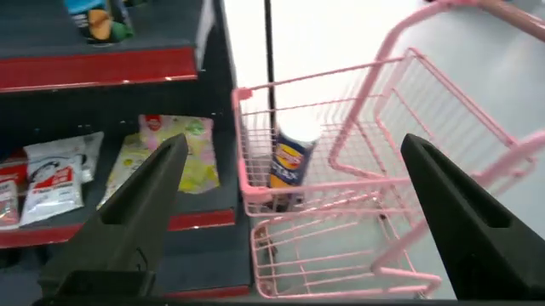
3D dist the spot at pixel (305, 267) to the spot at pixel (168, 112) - 77.4 cm
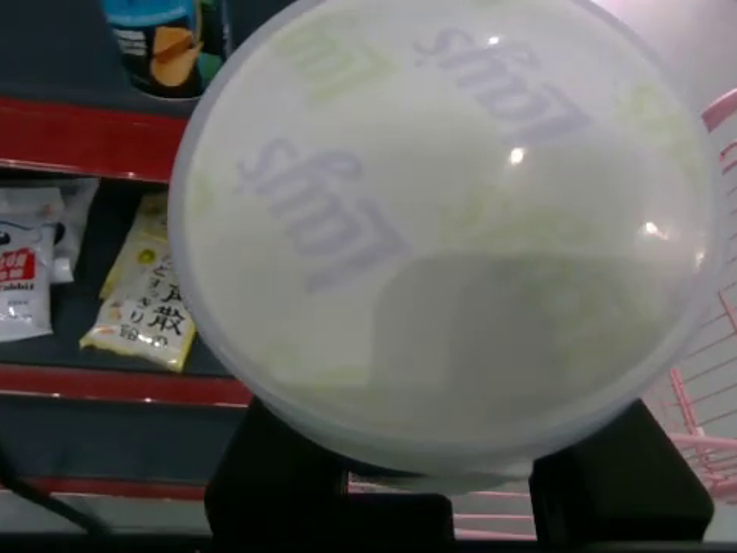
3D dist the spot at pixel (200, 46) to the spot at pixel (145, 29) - 2.7 cm
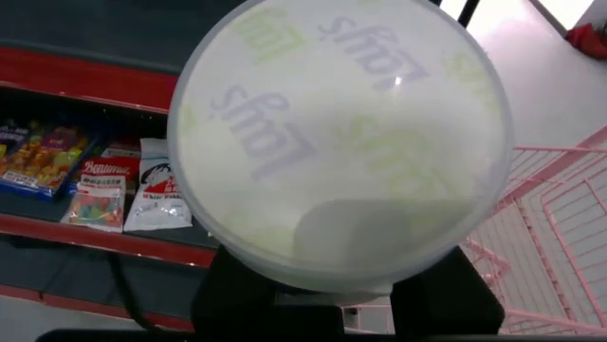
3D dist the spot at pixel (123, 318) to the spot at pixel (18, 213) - 47.7 cm
